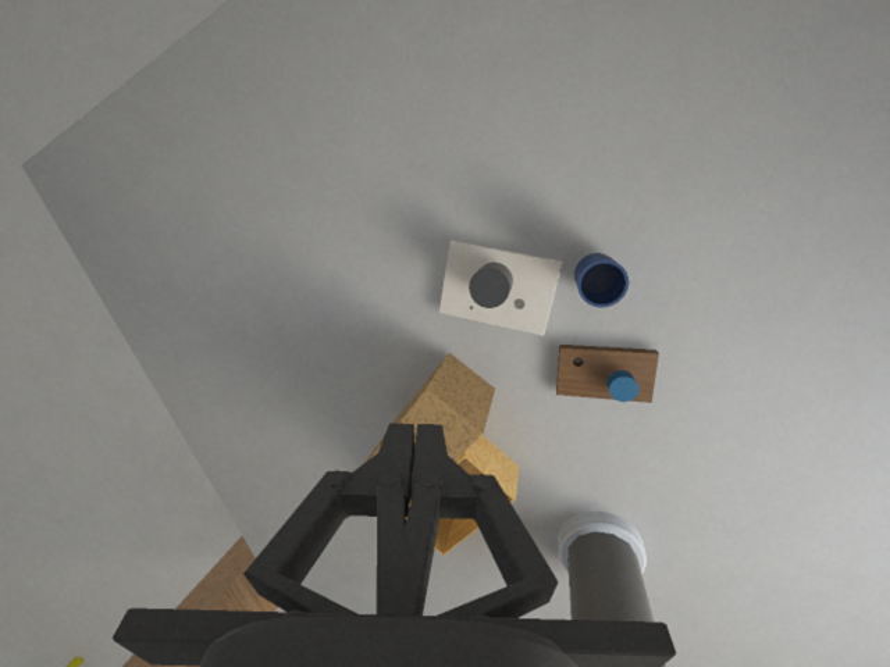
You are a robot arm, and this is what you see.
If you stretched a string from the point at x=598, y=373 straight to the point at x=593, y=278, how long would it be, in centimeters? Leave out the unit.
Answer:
9.1
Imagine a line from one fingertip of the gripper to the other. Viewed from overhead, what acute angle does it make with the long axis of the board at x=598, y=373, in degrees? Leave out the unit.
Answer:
2
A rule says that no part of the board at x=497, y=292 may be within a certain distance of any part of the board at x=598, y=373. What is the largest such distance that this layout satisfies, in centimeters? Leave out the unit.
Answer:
1.9
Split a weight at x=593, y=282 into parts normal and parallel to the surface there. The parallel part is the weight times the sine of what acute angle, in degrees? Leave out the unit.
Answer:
1
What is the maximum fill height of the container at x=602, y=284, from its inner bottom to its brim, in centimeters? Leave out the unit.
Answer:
4.3
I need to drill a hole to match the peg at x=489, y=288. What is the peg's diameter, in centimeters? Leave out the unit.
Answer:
3.6
